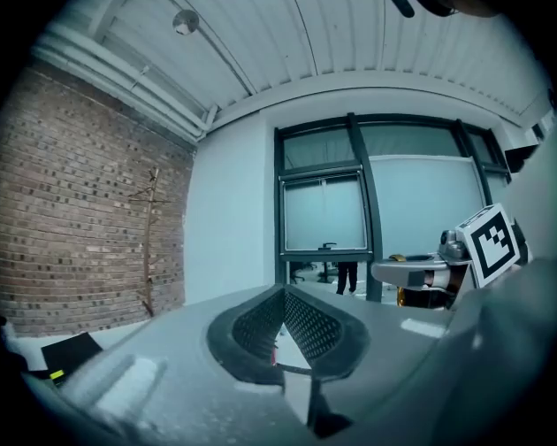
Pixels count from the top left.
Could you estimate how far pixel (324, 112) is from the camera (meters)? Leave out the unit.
1.16
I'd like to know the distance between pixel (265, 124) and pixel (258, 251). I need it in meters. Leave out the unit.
1.28
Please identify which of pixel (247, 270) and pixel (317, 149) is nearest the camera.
pixel (247, 270)
